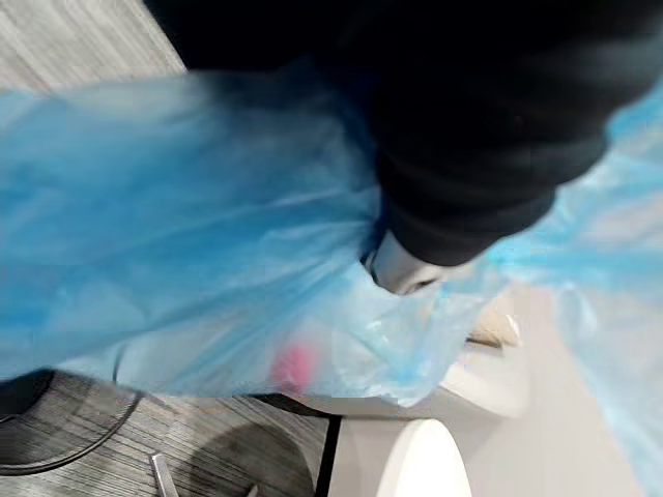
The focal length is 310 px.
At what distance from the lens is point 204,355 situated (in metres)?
0.136

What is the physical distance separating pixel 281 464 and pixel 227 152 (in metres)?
1.106

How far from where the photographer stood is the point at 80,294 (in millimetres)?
109

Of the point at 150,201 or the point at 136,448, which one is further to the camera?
the point at 136,448

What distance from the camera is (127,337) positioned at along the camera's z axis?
12.5 centimetres

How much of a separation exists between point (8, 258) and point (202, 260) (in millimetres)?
65

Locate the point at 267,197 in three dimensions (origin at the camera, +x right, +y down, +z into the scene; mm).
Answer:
(-21, -18, 91)

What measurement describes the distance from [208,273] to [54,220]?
0.053 metres

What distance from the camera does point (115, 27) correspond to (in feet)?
2.441

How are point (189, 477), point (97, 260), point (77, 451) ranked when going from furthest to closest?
point (189, 477) → point (77, 451) → point (97, 260)

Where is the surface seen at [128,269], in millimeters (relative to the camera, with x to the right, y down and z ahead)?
(-71, 4, 105)

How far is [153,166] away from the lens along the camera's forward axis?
0.095 m

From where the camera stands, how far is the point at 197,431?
77.3 cm

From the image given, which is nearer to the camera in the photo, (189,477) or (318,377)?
(318,377)

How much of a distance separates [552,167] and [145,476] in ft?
2.991

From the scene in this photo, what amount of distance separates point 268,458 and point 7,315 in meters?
0.998

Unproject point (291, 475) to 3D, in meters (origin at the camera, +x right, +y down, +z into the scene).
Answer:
(-0.155, 0.691, 0.987)

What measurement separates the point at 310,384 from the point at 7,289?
11.7 cm

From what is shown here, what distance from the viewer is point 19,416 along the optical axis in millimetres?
509

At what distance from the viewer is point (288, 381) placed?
0.144 metres

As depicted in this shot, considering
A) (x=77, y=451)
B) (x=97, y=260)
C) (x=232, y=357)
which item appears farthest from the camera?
(x=77, y=451)

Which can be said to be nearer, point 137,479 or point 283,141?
point 283,141

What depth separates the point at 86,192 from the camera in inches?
4.06
